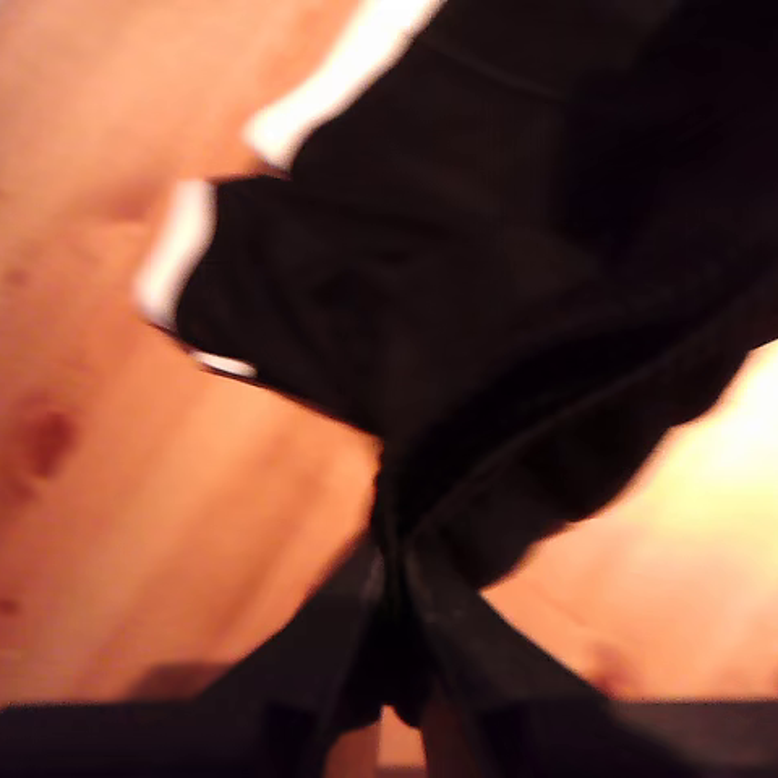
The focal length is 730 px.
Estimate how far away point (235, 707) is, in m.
0.059
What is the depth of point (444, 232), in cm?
40.5
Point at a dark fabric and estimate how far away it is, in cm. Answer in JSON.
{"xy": [514, 266], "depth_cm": 39.2}
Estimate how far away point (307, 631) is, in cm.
9.4
